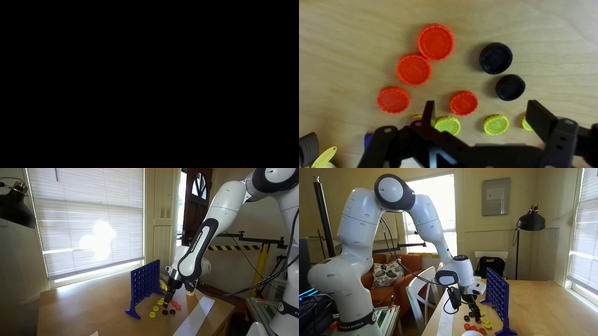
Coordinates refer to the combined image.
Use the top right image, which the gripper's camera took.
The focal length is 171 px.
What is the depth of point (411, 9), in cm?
13.9
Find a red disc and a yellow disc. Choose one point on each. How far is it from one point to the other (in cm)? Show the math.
Red disc: at (464, 103), depth ≈ 19.3 cm
Yellow disc: at (496, 124), depth ≈ 21.8 cm
Difference in the image plane ≈ 5.3 cm
Depth difference = 21.8 - 19.3 = 2.5 cm
Total distance = sqrt(difference in the image plane^2 + depth difference^2) = sqrt(5.3^2 + 2.5^2) = 5.9 cm
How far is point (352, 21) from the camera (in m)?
0.139
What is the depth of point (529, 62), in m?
0.179
